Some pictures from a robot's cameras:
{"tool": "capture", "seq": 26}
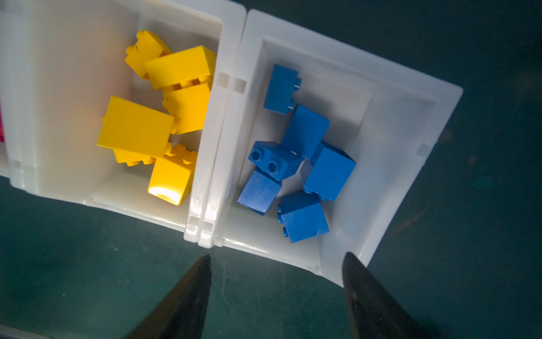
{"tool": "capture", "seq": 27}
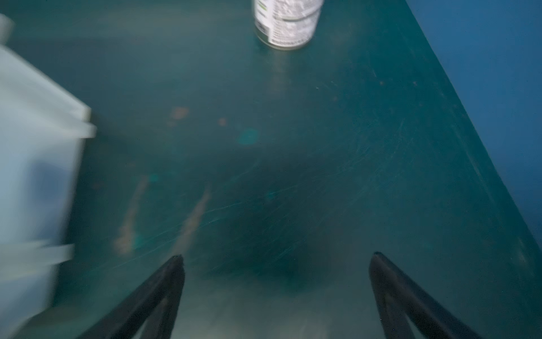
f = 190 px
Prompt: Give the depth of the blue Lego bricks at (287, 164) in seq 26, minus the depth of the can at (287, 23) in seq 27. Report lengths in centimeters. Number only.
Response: -3.4

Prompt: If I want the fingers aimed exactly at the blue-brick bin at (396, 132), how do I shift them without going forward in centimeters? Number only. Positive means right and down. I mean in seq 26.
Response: (+8.7, -4.3)

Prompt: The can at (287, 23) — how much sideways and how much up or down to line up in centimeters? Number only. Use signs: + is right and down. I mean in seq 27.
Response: (+1.9, -11.4)

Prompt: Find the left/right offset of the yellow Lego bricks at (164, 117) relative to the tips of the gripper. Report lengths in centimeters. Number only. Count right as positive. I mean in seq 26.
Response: -7.9

